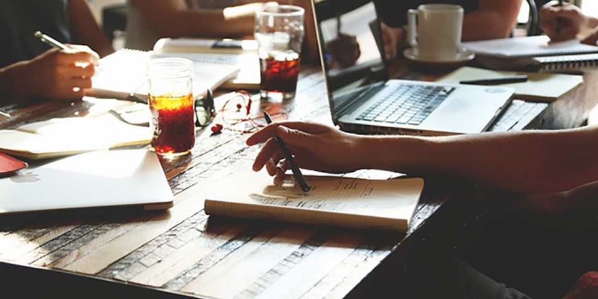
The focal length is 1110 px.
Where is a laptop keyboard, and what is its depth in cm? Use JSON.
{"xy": [407, 104], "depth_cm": 158.9}
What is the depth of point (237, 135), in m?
1.475
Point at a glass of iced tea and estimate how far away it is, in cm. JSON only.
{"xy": [172, 105], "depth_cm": 138.5}
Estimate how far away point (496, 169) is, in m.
1.313
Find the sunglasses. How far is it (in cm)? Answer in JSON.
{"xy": [199, 109], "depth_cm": 151.2}
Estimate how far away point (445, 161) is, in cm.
130.9
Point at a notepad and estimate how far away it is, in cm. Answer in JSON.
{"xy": [321, 200], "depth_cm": 121.4}
